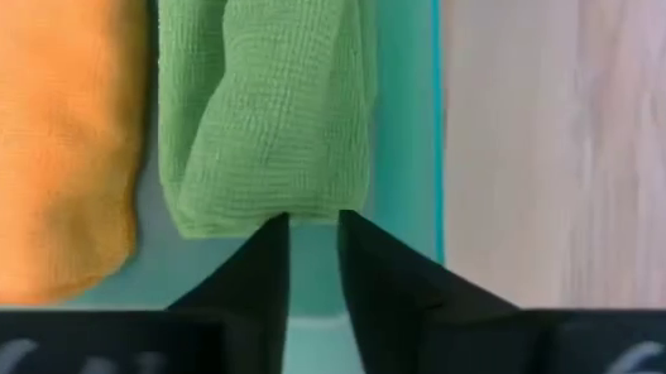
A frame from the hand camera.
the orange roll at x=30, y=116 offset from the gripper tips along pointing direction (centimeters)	2.2
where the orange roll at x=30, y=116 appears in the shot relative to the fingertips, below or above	above
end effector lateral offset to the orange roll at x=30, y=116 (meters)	left 0.082
